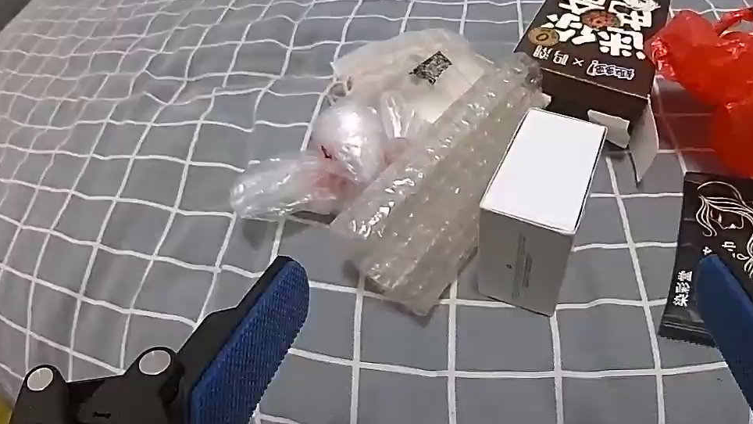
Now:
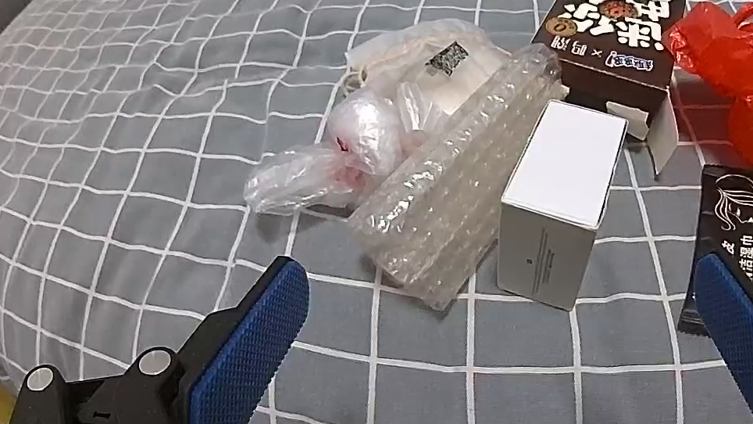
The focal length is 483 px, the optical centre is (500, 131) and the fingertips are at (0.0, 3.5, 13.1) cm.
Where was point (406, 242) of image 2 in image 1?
[388, 247]
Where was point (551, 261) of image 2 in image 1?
[530, 266]
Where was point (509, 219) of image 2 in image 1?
[488, 224]
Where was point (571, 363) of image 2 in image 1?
[552, 367]
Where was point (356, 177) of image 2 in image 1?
[340, 184]
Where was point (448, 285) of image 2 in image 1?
[430, 291]
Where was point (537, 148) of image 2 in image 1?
[515, 155]
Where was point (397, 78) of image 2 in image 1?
[381, 87]
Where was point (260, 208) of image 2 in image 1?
[246, 214]
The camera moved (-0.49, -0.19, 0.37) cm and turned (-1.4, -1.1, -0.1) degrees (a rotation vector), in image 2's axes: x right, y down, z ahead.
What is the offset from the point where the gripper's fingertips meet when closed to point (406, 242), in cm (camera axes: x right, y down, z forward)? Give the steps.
Match in image 1: (388, 247)
Lens distortion: small
With the camera's turn undone = (388, 247) rotated by (1.4, 1.1, 0.1) degrees = (398, 234)
Disparity in x = 398 - 406 = -8 px, too small to triangulate
Depth ≈ 19.9 cm
Right of the camera ≈ -4.0 cm
Down from the camera ≈ 4.7 cm
Offset = (right, down, depth) - fingertips = (-4.0, 4.7, 19.9) - (0.0, 3.5, 13.1) = (-4.0, 1.2, 6.8) cm
If I closed now, would that point be between the fingertips? no
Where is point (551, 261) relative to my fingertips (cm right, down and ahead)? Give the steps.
Match in image 1: (530, 266)
Lens distortion: too large to triangulate
Depth ≈ 20.2 cm
Right of the camera ≈ 2.2 cm
Down from the camera ≈ 5.6 cm
Offset = (right, down, depth) - fingertips = (2.2, 5.6, 20.2) - (0.0, 3.5, 13.1) = (2.2, 2.1, 7.1) cm
If I closed now, would that point be between the fingertips? no
